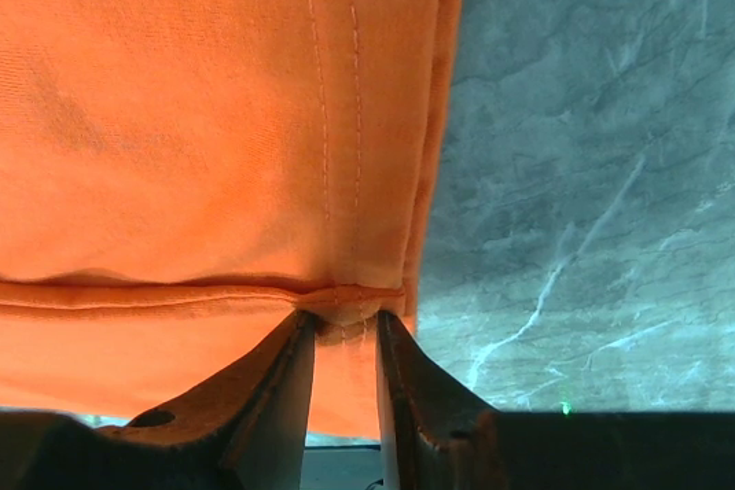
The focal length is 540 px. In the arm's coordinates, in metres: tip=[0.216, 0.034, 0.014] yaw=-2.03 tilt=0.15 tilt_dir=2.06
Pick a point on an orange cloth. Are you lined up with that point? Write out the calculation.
Orange cloth: at (179, 125)
Where the gripper would land: (343, 319)
Gap right in the picture ~ -0.026 m
Gap up in the picture ~ 0.069 m
Picture right, in the arm's axes = (cos(yaw), sin(yaw)) = (cos(-2.03), sin(-2.03)) = (-0.443, -0.896)
Picture up, in the arm's axes = (-sin(yaw), cos(yaw)) = (0.896, -0.443)
Move = gap right * picture right + gap up * picture up = -0.026 * (-0.443, -0.896) + 0.069 * (0.896, -0.443) = (0.073, -0.007) m
Target = tip + move = (0.216, 0.034) + (0.073, -0.007) = (0.289, 0.027) m
Distance to move = sqrt(0.073**2 + (-0.007)**2) = 0.073 m
Lined up (within 0.02 m)? 0.073 >= 0.02, so no
